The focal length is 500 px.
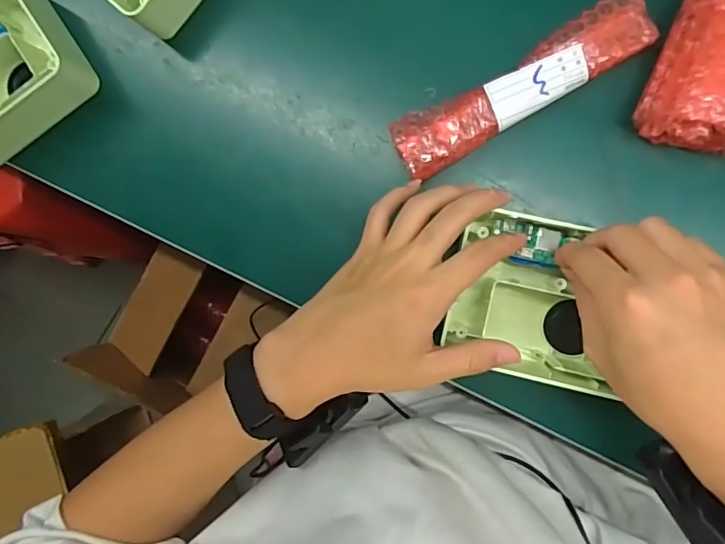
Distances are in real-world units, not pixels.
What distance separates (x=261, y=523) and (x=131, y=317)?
0.612 metres

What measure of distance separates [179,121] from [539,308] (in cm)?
32.4

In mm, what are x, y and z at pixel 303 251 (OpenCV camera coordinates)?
(-51, -20, 440)

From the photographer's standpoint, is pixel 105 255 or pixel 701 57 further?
pixel 105 255

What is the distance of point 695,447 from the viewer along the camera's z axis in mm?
254

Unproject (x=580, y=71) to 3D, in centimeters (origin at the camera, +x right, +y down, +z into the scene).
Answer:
(15.3, -14.1, 33.7)

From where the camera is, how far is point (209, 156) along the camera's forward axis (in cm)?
41.3

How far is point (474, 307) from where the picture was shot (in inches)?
14.83

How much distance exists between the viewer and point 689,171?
351 millimetres

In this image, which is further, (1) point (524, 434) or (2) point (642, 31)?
(1) point (524, 434)

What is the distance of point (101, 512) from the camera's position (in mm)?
349

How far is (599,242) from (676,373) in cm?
8.6

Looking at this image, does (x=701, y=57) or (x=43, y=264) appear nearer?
(x=701, y=57)

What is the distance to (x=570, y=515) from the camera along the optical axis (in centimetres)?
36.5

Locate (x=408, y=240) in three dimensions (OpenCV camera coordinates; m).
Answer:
(0.030, -0.022, 0.315)

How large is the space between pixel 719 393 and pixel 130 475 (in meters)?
0.357

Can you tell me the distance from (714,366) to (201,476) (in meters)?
0.307

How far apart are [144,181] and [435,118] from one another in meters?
0.237

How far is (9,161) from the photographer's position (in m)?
0.414

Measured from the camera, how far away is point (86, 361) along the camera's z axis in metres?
0.816

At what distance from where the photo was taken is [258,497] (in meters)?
0.367

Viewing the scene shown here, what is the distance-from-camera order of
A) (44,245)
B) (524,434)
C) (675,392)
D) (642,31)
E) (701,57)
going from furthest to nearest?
(44,245) > (524,434) > (642,31) > (701,57) > (675,392)

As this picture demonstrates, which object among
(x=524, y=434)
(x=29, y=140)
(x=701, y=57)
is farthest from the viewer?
(x=524, y=434)
